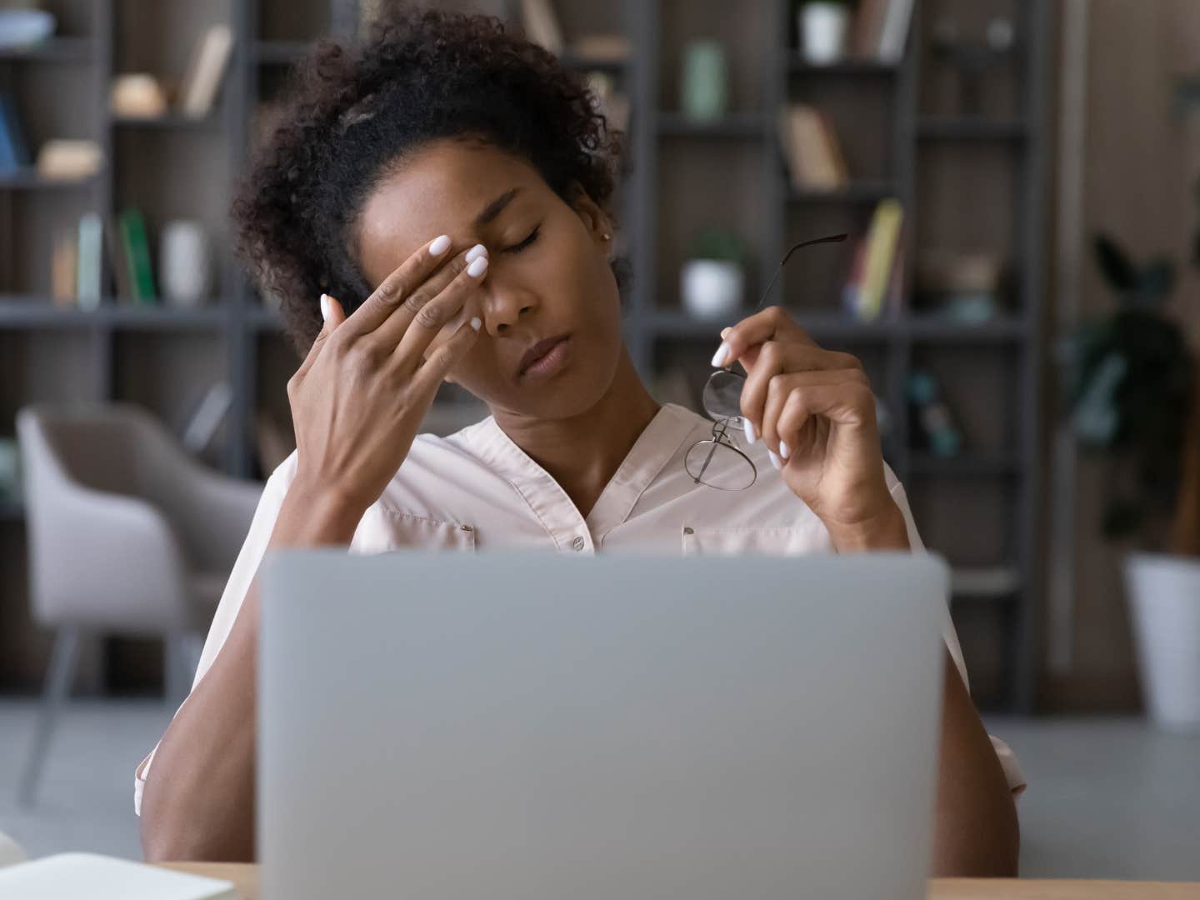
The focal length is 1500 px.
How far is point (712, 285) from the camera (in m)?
4.320
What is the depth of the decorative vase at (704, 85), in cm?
434.4
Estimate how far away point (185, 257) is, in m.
4.383
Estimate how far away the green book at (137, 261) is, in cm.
437.5
